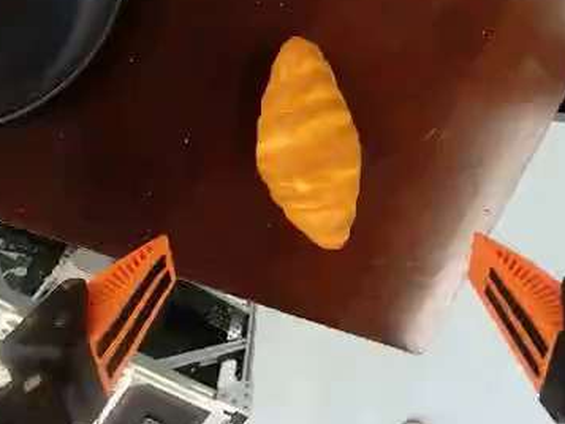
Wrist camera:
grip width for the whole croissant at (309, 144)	6.6 cm.
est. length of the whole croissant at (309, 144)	12.3 cm.
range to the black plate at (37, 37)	23.7 cm.
